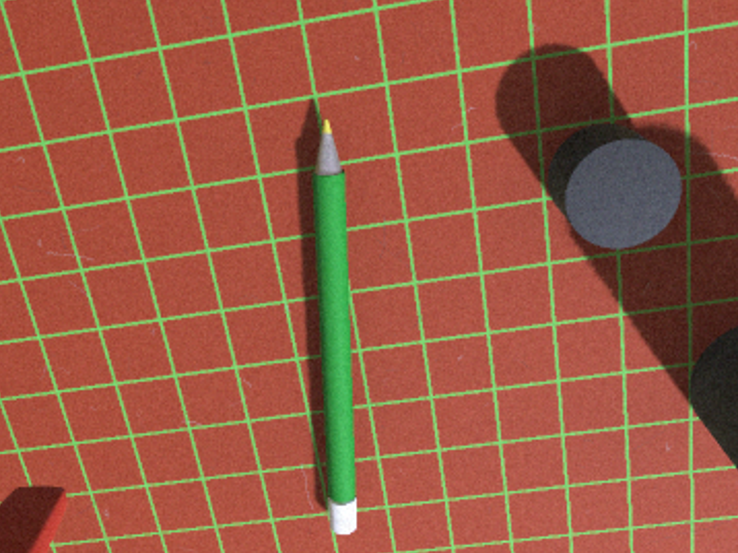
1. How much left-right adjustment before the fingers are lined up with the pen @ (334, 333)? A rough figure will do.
left: 9 millimeters
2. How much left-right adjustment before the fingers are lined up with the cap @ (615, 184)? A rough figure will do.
right: 52 millimeters
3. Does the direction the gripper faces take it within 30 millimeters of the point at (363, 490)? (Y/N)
N
